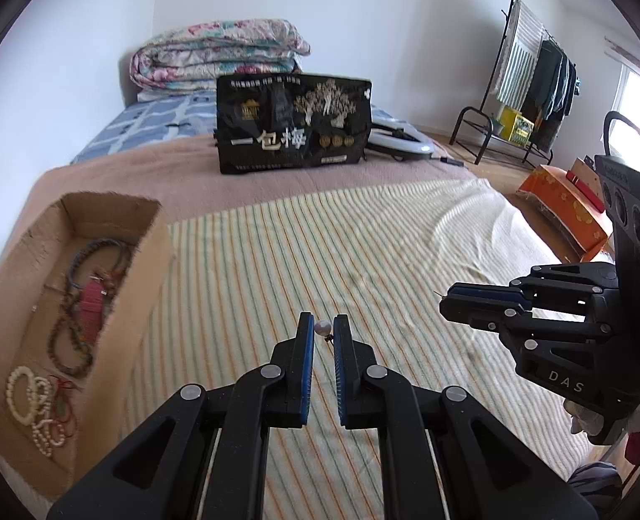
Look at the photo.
1. Tell me how far into the scene point column 515, row 145 sits, measured from the camera. Reply in plain English.
Its depth is about 163.4cm.
2. Which is more close to camera, point column 534, row 195 or point column 150, row 336? Reply in plain English.
Closer: point column 150, row 336
3. How far back from the lens is point column 445, row 286? Reply in plain English.
25.4cm from the camera.
4. For this photo, is point column 337, row 416 or point column 308, row 241 closer to the camera? Reply in plain English.
It looks like point column 337, row 416 is nearer.
5. So how far away from us is point column 206, row 414 in this picture? Reply in plain English.
I'd estimate 6.4cm.
